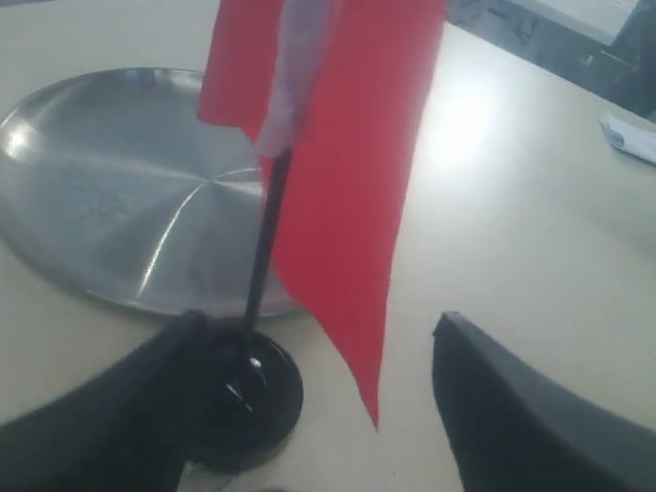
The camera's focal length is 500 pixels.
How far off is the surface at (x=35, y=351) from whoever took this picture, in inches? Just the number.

9.3

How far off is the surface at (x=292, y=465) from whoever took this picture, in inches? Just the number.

9.0

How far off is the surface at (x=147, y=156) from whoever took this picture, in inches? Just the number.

13.8

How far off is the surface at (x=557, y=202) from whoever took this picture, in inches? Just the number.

18.5

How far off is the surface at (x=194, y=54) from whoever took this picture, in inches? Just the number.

20.6

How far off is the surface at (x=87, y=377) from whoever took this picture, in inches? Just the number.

9.3

